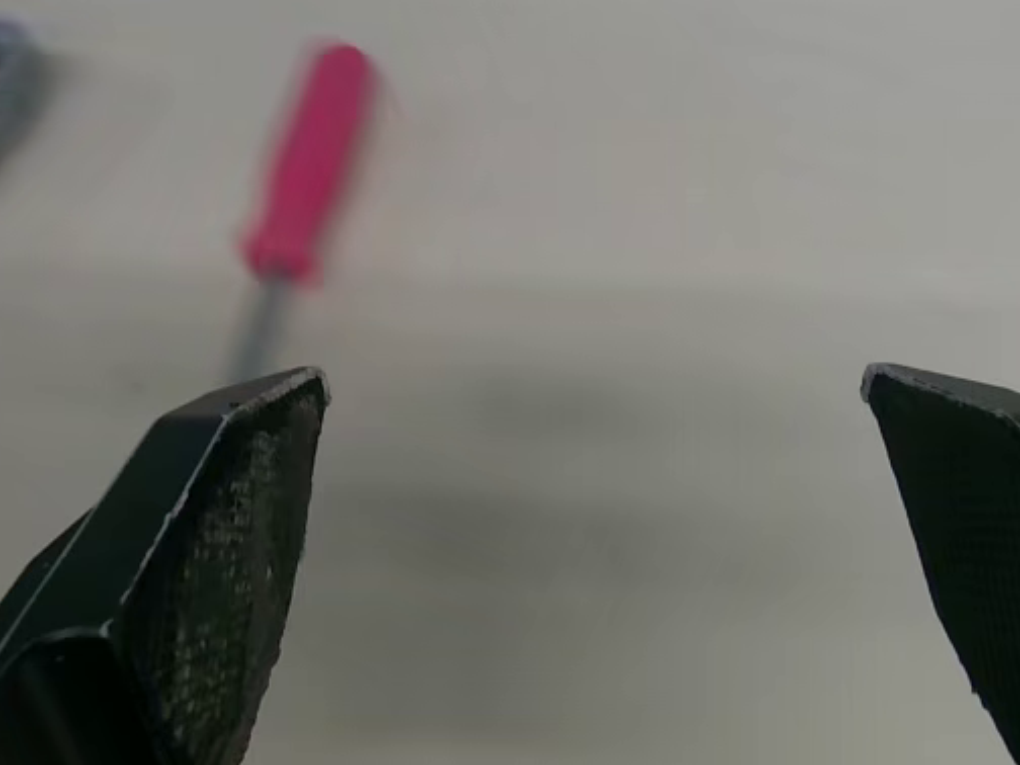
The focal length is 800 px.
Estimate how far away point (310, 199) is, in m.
0.21
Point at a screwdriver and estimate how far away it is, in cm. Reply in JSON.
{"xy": [292, 199], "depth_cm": 20.9}
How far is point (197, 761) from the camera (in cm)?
6.3
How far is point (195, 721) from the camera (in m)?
0.06
